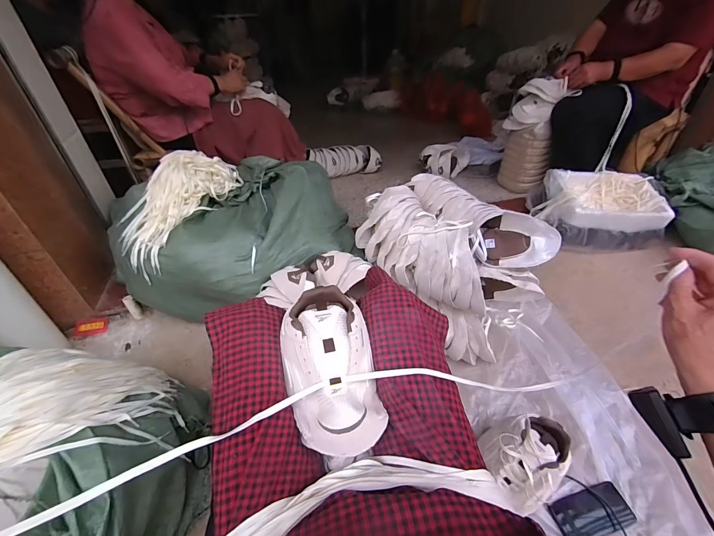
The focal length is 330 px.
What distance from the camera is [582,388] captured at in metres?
0.79

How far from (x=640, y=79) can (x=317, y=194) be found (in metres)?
1.17

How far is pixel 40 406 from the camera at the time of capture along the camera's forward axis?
49.7 centimetres

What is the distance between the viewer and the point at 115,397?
57.8 centimetres

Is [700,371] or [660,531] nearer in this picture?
[700,371]

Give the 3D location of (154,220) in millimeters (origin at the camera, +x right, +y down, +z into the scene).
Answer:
(-539, -127, 875)

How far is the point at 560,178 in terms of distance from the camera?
1.21m

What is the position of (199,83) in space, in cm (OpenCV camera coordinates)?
(-52.5, -61.6, 109.5)

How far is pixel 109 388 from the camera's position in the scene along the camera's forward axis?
1.912ft

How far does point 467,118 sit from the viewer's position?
6.593 feet

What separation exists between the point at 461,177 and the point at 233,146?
1.03m

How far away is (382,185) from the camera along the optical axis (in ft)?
5.18

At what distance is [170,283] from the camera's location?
85.9cm

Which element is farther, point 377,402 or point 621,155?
point 621,155

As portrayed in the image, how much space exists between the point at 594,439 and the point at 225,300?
3.100 feet

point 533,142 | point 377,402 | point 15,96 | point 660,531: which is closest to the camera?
point 377,402

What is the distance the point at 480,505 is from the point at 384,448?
14.0 cm

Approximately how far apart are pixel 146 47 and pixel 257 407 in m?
1.16

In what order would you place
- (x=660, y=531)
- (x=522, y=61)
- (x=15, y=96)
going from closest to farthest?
(x=660, y=531) → (x=15, y=96) → (x=522, y=61)

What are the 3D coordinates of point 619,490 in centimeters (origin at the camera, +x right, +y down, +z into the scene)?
(55.7, 47.1, 69.7)

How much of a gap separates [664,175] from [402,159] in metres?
1.07

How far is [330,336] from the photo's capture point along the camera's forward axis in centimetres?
46.0

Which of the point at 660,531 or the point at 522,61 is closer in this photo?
the point at 660,531
